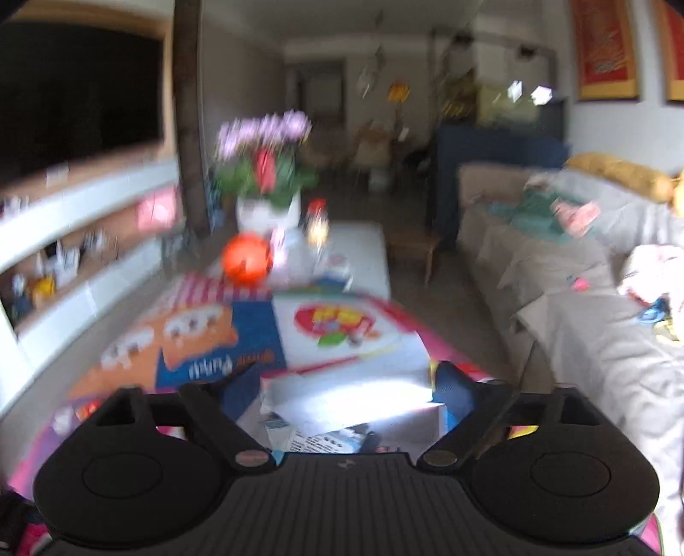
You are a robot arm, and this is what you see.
depth of the spot at (373, 149) = 11 feet
the spot at (146, 101) depth (from camera) = 5 feet
nearer to lens (the spot at (73, 240) / the spot at (186, 236)) = The spot at (73, 240)
viewer distance to the spot at (490, 155) = 6 feet
camera range to the spot at (188, 124) = 7 feet
range the spot at (186, 236) to the spot at (188, 124) = 3 feet
the spot at (98, 322) distance to camera = 5 feet
est. distance the spot at (98, 322) to the spot at (490, 155) = 8 feet
